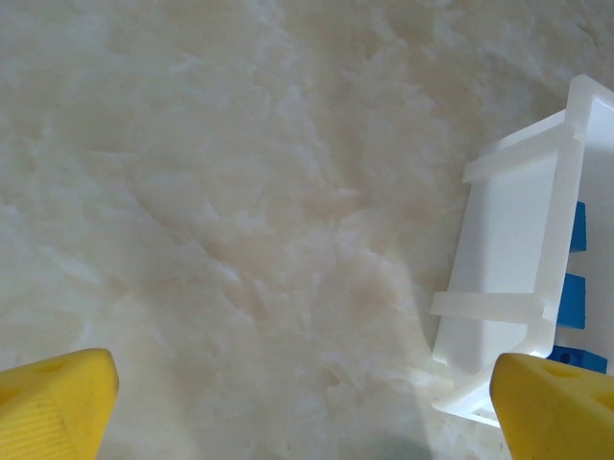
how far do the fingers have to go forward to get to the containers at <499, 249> 11.0 cm along the approach axis.
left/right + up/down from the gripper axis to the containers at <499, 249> It's 10.6 cm to the right and 2.5 cm down in the gripper's frame.
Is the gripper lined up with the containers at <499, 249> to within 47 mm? no
